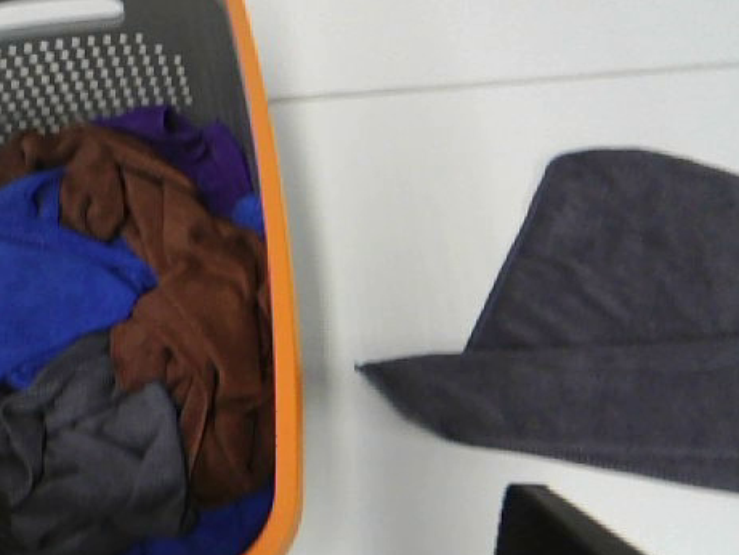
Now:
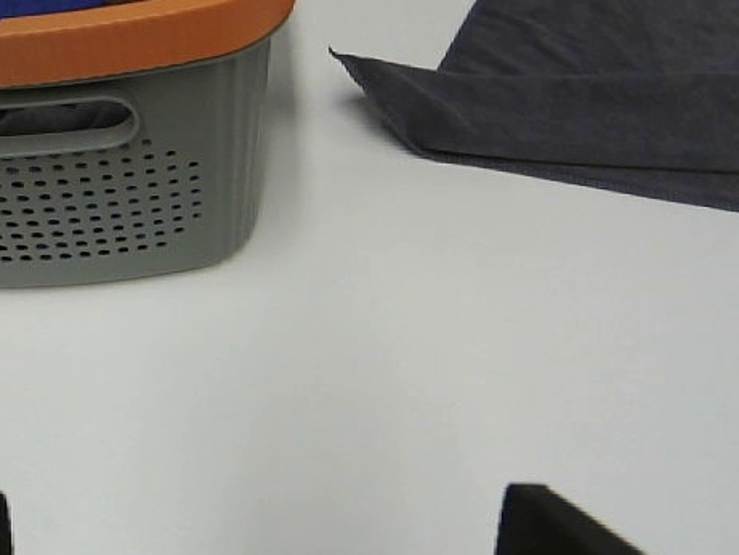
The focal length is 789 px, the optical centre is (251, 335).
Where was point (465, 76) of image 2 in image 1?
[498, 354]
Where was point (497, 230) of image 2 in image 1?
hidden
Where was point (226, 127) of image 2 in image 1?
out of view
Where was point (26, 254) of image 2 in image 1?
out of view
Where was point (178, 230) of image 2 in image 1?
out of view
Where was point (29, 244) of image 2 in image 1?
out of view
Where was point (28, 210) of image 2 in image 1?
out of view
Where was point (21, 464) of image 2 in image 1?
out of view
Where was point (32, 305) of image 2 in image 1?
out of view
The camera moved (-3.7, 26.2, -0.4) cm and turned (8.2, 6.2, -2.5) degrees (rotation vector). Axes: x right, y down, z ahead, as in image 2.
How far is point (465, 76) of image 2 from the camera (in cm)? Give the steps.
In image 1: (498, 354)
Lens distortion: small
Corrected for the turn = (498, 354) rotated by (-8.2, -6.2, 2.5) degrees = (406, 475)
Shift in y = 475 - 76 = 399 px
Pixels from centre = 475 - 335 = 140 px
Depth = (focal length * move down - pixels from centre * move ahead) / shift = (789 * 26.2 - 140 * (-0.4)) / 399 = (20671.8 - (-56)) / 399 = 20727.8 / 399 = 51.9 cm
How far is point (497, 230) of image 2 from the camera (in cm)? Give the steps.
In image 1: hidden, so can't triangulate
Depth ~ 48.2 cm
